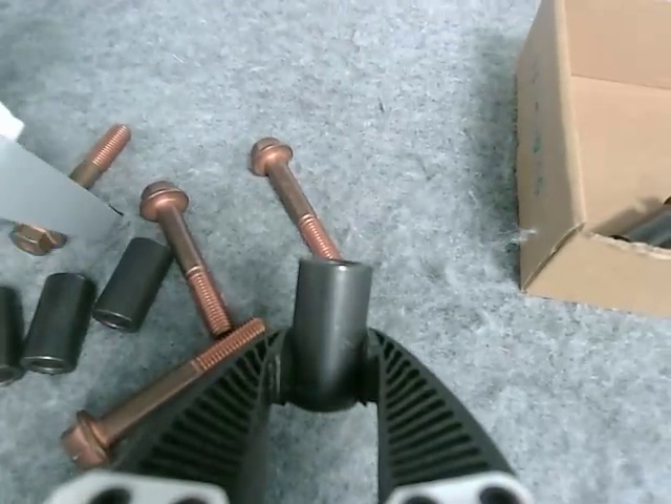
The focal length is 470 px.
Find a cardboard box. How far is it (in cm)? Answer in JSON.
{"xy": [594, 60], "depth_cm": 26.4}
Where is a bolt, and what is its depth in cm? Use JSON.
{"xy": [271, 154], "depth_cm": 21.7}
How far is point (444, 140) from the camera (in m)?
0.245
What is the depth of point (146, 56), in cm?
26.8
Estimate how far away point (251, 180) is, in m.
0.224
